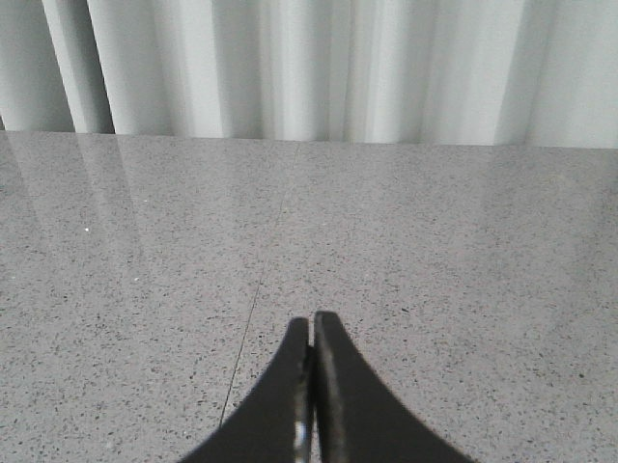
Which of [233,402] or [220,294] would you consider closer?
[233,402]

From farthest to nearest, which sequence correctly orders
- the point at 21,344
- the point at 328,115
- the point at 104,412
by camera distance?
the point at 328,115 → the point at 21,344 → the point at 104,412

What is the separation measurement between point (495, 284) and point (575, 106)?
1.266 ft

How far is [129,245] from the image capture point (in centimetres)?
46.5

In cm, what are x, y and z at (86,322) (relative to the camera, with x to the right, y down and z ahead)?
(-17.1, 8.0, 37.3)

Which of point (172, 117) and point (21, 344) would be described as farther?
point (172, 117)

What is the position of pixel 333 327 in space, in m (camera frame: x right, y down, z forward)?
(0.006, 0.024, 0.105)

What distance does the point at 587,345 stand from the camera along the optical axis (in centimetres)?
35.3

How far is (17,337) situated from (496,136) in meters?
0.615

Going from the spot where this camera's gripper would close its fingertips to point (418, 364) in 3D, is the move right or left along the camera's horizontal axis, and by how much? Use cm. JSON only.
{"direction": "right", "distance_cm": 7.7}

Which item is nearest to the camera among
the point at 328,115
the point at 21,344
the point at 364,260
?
the point at 21,344

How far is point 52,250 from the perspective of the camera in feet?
1.509

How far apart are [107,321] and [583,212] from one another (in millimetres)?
484

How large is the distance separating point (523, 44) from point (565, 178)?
18.1 centimetres

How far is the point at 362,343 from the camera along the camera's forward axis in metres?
0.354

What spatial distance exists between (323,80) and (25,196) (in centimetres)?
40.4

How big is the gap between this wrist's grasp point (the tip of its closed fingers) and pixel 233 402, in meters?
0.218

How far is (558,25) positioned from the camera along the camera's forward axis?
24.46 inches

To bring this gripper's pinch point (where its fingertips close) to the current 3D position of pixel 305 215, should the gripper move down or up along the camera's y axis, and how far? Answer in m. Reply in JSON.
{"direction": "up", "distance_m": 0.037}

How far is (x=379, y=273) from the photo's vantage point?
42.5 centimetres

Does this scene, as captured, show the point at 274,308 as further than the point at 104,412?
Yes

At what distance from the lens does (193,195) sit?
0.553 metres

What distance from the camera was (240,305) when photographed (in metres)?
0.389

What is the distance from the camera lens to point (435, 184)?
0.576 m

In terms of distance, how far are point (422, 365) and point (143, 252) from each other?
275mm

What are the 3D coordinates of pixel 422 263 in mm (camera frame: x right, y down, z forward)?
(107, 40, 438)

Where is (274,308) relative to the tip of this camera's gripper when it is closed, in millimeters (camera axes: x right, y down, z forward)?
(-28, 40, 270)
